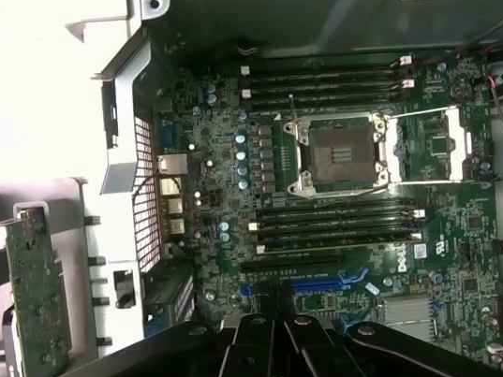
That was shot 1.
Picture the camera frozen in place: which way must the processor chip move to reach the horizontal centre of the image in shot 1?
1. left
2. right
1
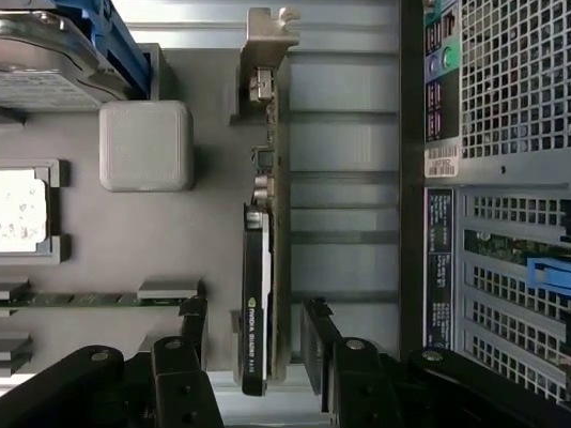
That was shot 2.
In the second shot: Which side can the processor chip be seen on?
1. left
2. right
1
